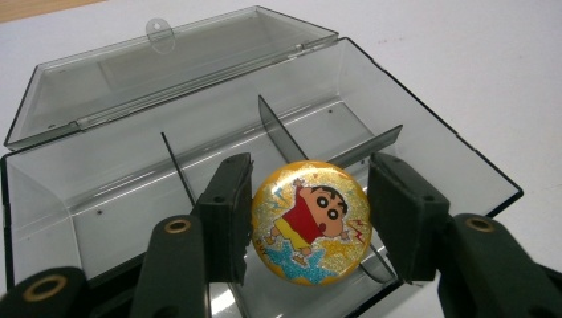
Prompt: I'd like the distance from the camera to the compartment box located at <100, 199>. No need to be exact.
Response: about 0.16 meters

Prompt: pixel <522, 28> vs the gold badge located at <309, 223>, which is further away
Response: pixel <522, 28>

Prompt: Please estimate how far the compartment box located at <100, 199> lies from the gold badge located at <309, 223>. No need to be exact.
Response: about 0.13 meters

